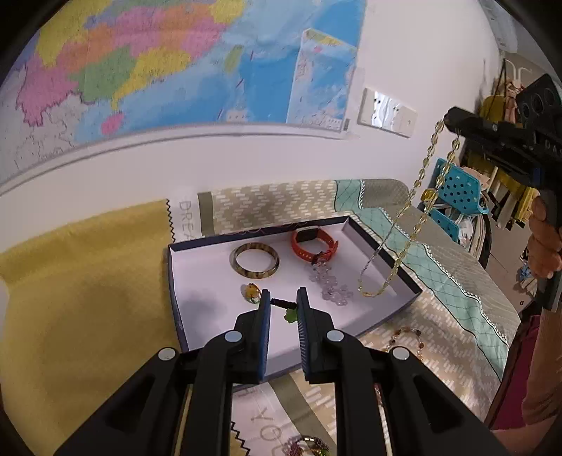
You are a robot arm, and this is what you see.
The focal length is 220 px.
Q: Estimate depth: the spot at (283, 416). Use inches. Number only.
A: 5.8
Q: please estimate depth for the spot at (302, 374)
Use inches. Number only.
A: 7.2
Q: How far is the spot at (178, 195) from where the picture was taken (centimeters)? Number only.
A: 30.9
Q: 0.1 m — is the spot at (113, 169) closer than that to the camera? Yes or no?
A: no
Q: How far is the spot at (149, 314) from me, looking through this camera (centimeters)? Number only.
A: 19.9
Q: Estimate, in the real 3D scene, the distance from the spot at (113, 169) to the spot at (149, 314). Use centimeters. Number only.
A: 21.3
